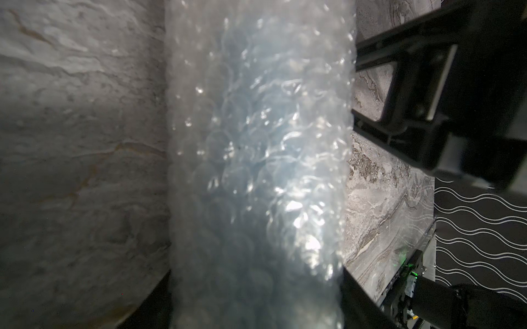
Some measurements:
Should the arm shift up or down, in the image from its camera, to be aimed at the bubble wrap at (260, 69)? up
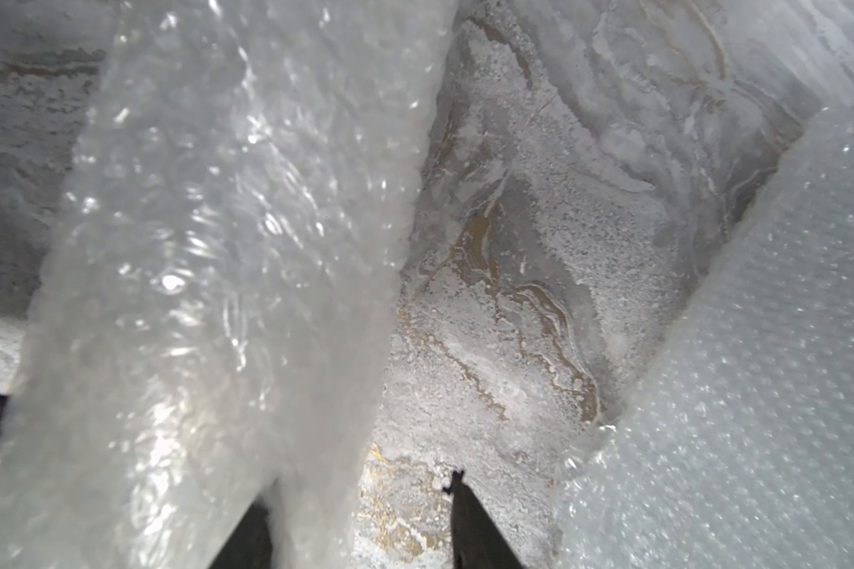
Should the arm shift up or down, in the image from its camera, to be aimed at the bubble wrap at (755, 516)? down
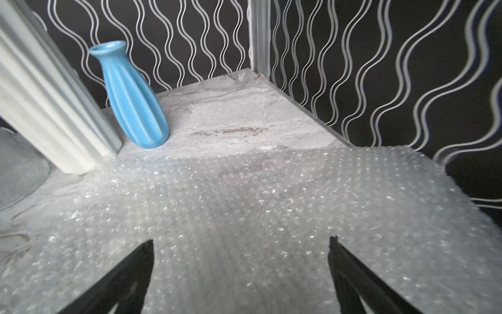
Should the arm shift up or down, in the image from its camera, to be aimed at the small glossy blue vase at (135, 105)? up
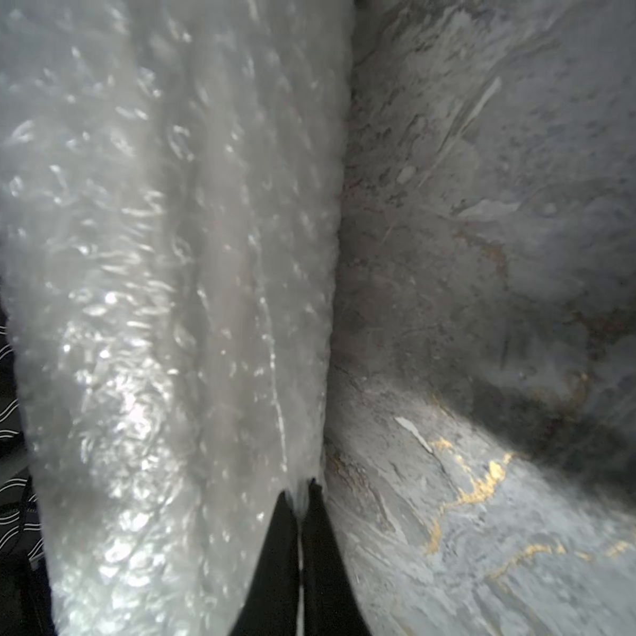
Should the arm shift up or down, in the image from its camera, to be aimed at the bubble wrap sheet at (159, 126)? up
